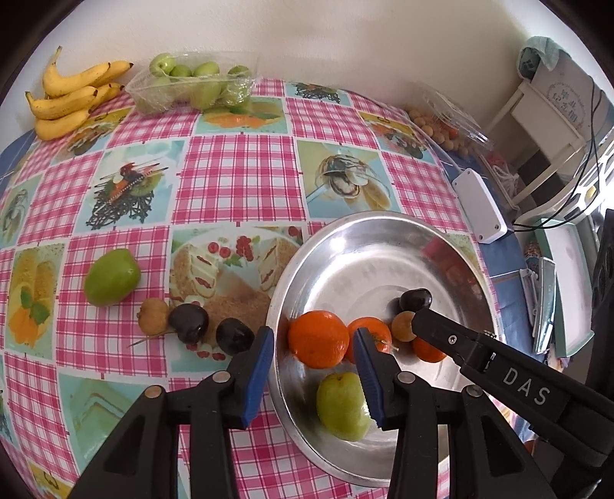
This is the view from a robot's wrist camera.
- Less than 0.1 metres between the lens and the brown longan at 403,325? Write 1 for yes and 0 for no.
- 0
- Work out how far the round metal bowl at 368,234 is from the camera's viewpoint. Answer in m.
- The camera is 0.203 metres from the round metal bowl at 368,234.
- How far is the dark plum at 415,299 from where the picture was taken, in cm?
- The camera is 18.7 centimetres from the dark plum at 415,299.
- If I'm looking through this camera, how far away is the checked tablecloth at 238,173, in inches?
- Estimated at 8.5 inches.
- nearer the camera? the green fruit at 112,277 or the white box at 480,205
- The green fruit is the nearer one.
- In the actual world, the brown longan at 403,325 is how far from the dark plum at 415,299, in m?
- Approximately 0.027 metres.
